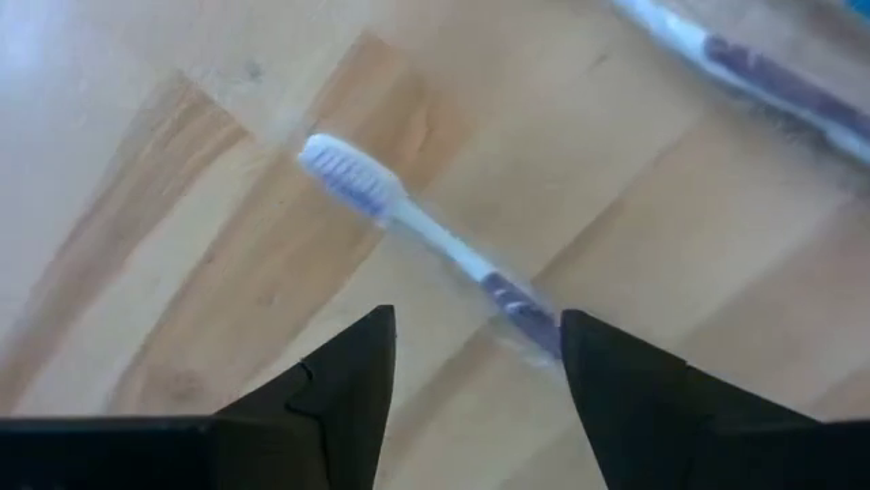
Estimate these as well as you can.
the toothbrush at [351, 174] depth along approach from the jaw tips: 88mm
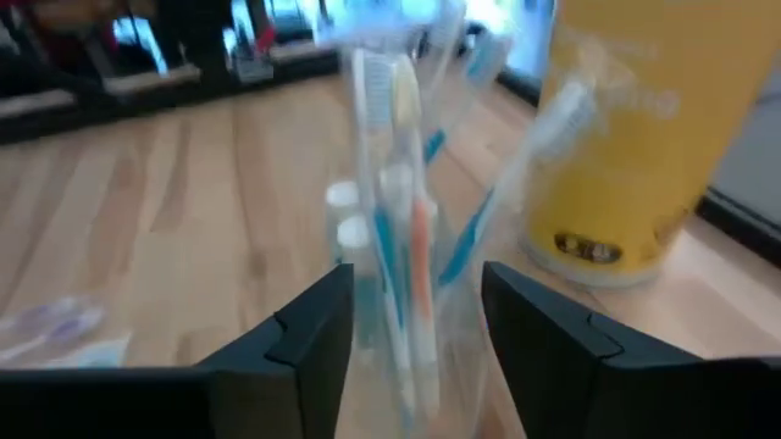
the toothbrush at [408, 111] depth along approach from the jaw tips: 78mm
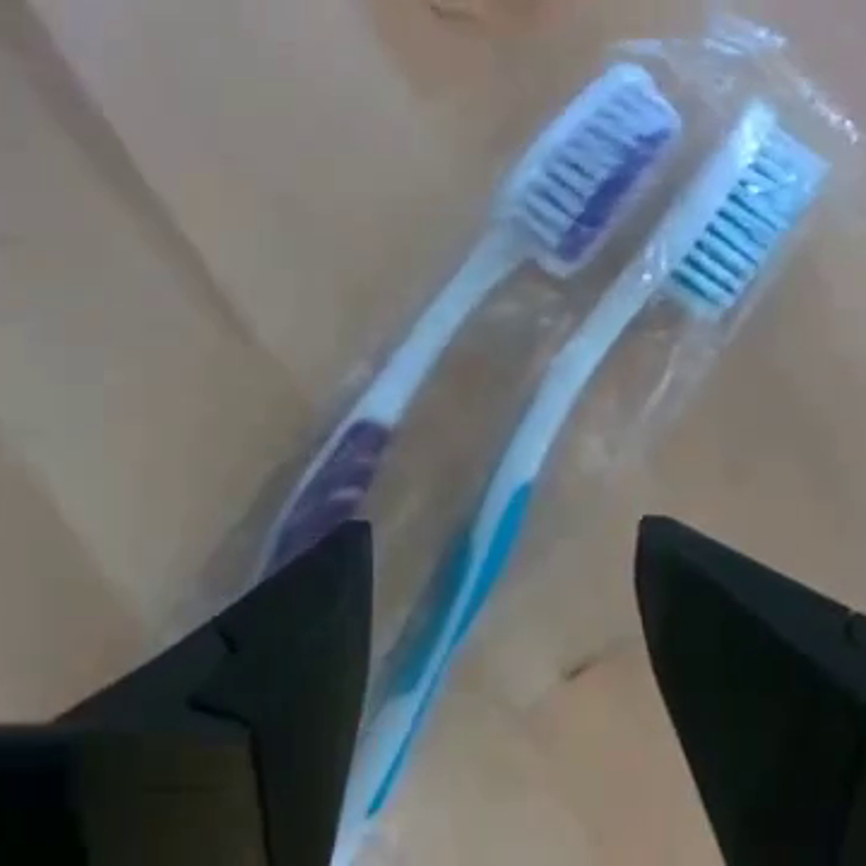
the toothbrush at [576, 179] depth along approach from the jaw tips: 29mm
